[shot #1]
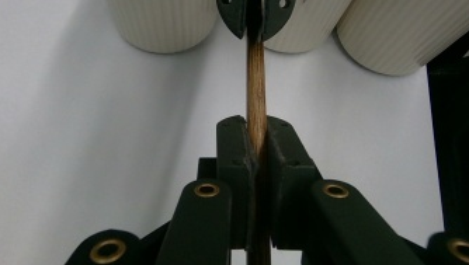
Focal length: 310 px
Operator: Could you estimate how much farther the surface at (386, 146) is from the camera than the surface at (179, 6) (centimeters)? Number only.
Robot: 4.0
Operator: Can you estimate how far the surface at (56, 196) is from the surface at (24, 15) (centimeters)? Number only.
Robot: 16.0
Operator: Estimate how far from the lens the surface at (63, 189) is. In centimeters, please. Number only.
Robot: 19.9
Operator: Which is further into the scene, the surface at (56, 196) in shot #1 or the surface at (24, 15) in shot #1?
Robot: surface at (24, 15) in shot #1
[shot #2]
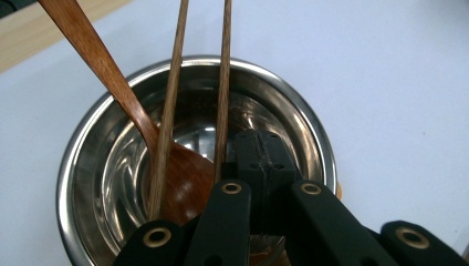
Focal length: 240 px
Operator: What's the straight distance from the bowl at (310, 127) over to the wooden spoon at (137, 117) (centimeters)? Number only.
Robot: 8.9
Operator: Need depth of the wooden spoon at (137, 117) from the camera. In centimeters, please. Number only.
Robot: 11.6
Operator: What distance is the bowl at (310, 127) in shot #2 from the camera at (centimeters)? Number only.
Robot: 13.0
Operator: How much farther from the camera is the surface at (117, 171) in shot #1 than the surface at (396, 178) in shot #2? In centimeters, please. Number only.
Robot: 3.7
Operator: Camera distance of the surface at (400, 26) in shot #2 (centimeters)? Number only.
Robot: 23.1
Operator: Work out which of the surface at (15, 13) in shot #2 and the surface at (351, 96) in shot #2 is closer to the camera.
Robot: surface at (351, 96) in shot #2
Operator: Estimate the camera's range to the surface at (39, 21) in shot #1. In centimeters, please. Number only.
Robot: 24.3
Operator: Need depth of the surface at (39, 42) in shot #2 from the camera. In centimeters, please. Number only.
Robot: 23.7
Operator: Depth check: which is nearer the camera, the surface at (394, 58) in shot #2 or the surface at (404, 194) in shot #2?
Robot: surface at (404, 194) in shot #2
